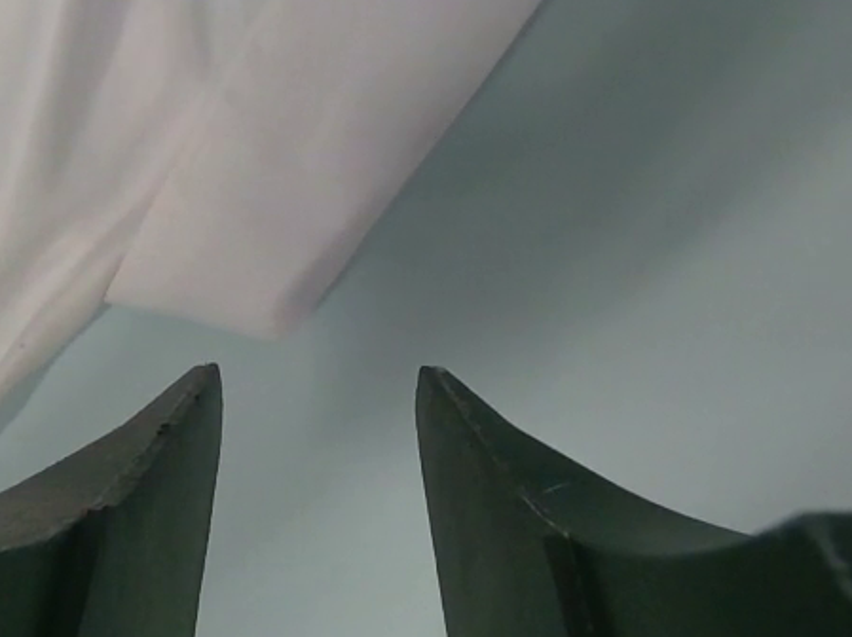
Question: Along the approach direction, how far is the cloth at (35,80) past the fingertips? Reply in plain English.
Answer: The approach-axis offset between the TCP and the cloth is 0.069 m.

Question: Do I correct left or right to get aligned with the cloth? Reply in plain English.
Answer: To center on the cloth, the arm must translate left.

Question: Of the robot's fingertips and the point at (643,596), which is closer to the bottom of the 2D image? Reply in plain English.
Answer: The point at (643,596) is nearer the bottom of the 2D image than the robot's fingertips.

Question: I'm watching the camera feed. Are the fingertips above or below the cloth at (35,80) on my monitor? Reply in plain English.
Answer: The fingertips appear below the cloth at (35,80) in the photo.

